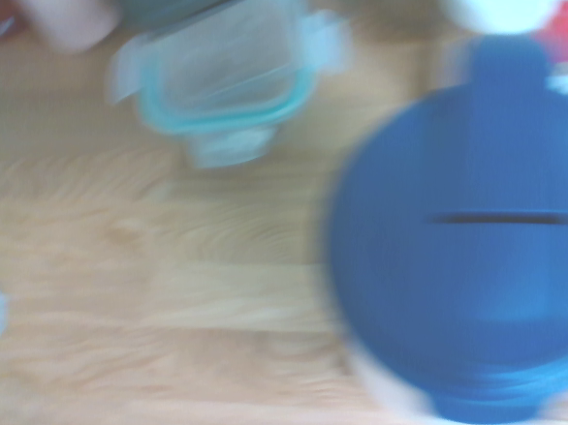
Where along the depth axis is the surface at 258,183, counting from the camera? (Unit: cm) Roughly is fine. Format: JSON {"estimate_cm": 47}
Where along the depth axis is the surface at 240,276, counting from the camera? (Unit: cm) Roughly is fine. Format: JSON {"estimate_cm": 45}
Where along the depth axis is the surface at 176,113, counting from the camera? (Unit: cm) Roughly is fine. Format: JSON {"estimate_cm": 45}
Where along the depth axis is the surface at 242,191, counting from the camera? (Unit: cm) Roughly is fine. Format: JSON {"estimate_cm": 47}
